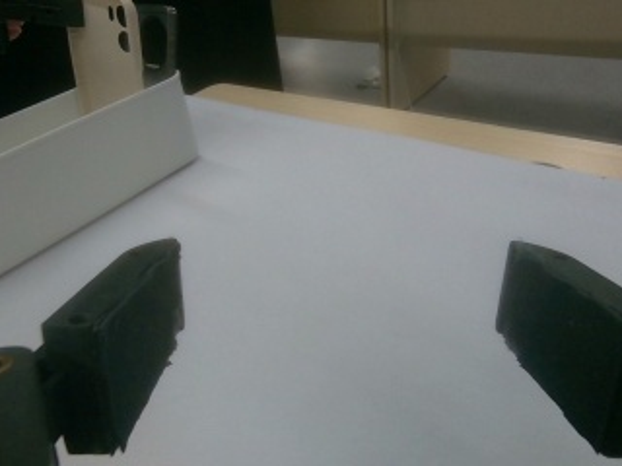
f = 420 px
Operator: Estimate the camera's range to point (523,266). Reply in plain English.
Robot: The camera is 9 cm from point (523,266).
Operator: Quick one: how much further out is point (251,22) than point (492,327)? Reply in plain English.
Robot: Point (251,22) is farther by 108 cm.
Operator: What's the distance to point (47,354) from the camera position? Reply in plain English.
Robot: Depth: 6 cm.
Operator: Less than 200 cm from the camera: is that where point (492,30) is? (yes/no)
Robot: Yes.
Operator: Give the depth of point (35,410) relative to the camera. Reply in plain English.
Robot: Around 5 cm.
